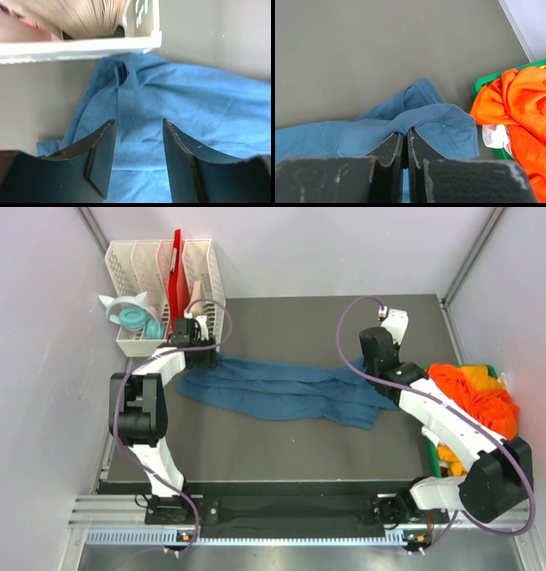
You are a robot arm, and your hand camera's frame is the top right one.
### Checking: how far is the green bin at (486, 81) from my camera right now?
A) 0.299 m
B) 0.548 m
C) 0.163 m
A) 0.299 m

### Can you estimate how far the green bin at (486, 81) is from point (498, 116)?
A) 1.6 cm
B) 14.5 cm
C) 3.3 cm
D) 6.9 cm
D) 6.9 cm

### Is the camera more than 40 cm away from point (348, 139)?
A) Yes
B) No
B) No

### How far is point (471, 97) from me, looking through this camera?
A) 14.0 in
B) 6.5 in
A) 14.0 in

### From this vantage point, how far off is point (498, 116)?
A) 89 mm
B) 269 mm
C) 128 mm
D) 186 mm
B) 269 mm

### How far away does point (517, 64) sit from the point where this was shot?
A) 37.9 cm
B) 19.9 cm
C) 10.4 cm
A) 37.9 cm

